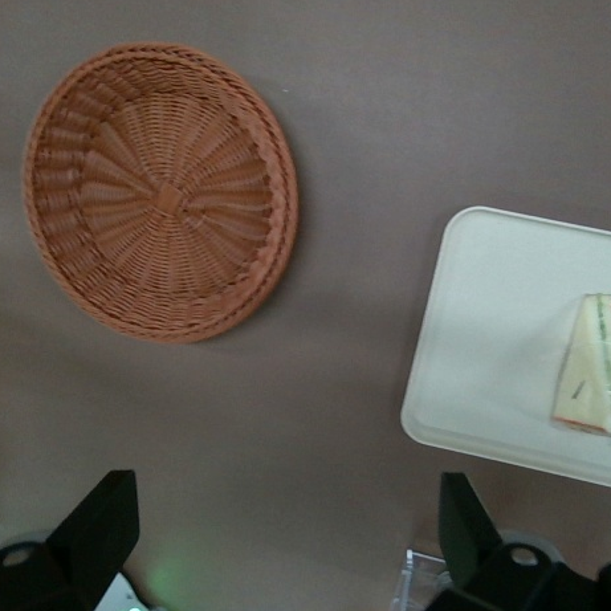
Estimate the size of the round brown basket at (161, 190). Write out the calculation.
Physical span ~ 29.0 cm
Edge pixels: (161, 44), (161, 341)
Span in the image = 341 - 44 = 297 px
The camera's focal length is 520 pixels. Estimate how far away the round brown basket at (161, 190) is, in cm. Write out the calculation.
Distance from the camera = focal length * physical span / span in the image = 520 * 29.0 / 297 = 50.8 cm
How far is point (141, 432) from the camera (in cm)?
64.1
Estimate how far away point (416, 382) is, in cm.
57.2
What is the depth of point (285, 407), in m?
0.60
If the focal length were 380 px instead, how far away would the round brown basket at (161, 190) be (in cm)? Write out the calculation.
Distance from the camera = focal length * physical span / span in the image = 380 * 29.0 / 297 = 37.1 cm
